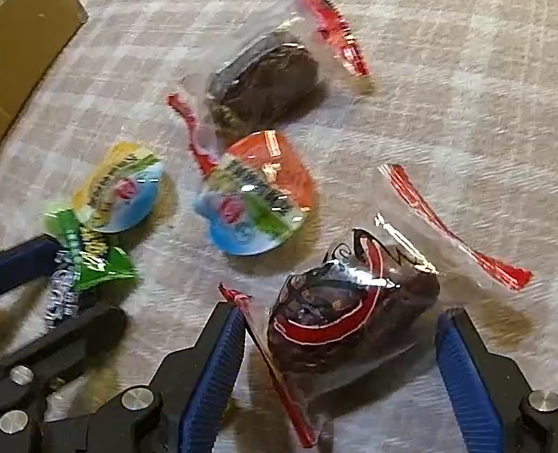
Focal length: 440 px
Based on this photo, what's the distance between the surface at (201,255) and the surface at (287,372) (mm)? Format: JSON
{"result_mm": 67}
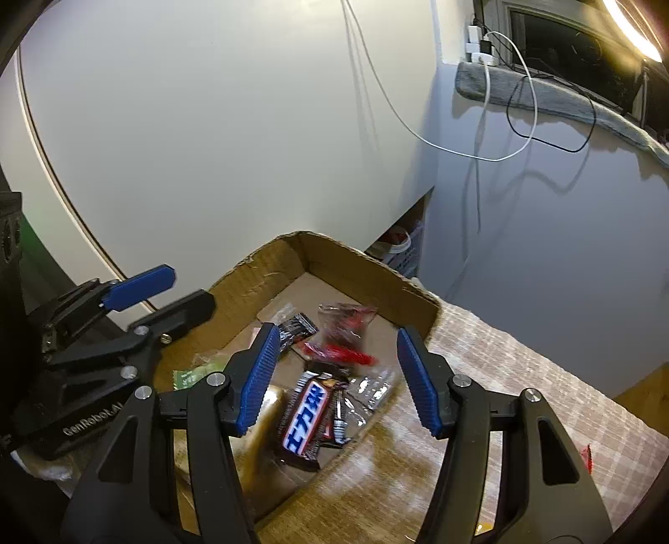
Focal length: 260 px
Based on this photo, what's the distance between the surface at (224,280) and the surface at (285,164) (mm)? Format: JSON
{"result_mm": 147}
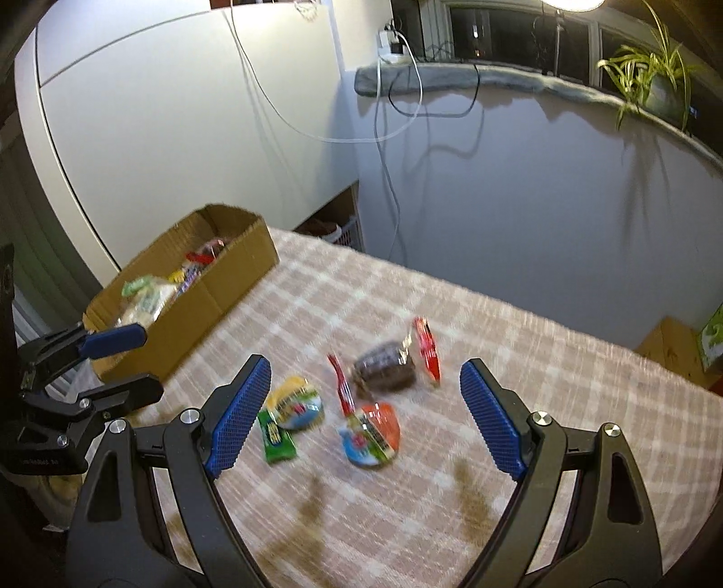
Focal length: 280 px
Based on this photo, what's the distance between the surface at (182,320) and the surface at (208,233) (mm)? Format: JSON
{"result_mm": 209}
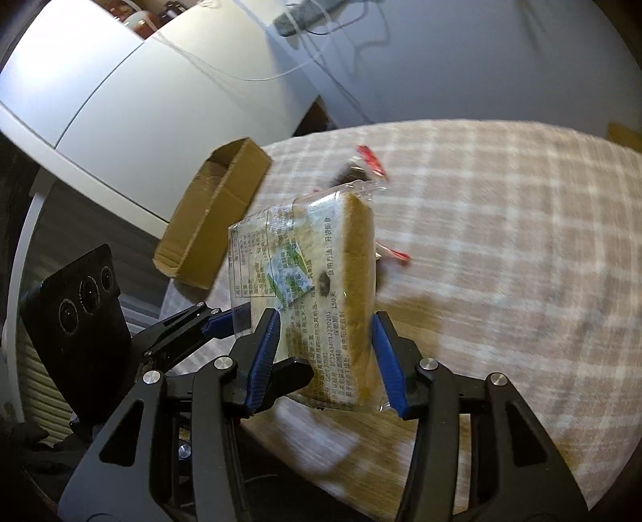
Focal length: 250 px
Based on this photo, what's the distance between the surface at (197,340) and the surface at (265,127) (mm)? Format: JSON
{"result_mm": 620}
